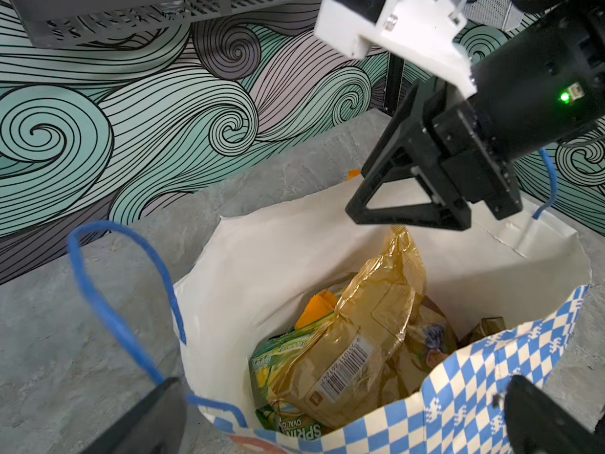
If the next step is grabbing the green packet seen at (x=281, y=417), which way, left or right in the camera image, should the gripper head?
left
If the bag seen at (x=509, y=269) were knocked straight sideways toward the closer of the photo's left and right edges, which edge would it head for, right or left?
right
